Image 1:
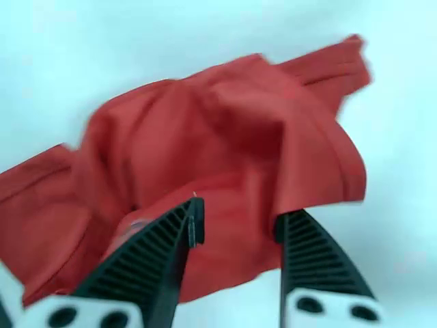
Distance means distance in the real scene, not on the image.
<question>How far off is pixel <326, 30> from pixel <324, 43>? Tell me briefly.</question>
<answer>Around 0.8 centimeters.</answer>
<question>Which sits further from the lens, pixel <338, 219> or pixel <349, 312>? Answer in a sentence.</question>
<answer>My answer is pixel <338, 219>.</answer>
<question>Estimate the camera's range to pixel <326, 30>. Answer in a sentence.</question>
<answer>Its depth is about 20.0 centimeters.</answer>
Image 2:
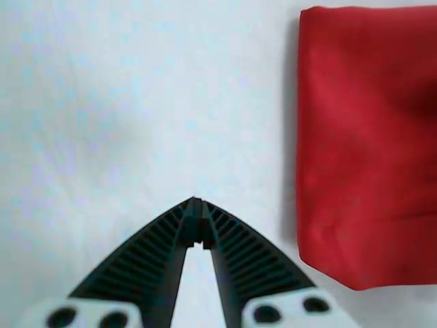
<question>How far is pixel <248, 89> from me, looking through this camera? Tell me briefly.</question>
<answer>Somewhere near 17.7 centimeters.</answer>
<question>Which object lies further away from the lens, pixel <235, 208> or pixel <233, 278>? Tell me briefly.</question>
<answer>Pixel <235, 208>.</answer>
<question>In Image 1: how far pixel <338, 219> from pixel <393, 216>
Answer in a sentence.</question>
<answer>I get 3.9 centimeters.</answer>
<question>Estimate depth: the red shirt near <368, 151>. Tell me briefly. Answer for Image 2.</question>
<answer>Looks like 17.7 centimeters.</answer>
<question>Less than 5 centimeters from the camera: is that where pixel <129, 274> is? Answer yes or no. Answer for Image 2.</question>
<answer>No</answer>
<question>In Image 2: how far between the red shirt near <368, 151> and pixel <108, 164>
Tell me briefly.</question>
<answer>Roughly 15.3 centimeters.</answer>
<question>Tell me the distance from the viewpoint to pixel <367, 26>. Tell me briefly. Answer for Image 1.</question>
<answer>19.9 centimeters.</answer>
